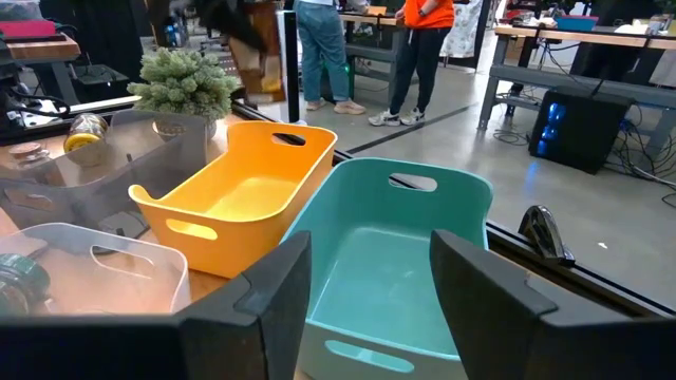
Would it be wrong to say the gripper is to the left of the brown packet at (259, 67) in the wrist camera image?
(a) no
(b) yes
b
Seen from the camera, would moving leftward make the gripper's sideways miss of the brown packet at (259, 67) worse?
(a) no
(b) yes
a
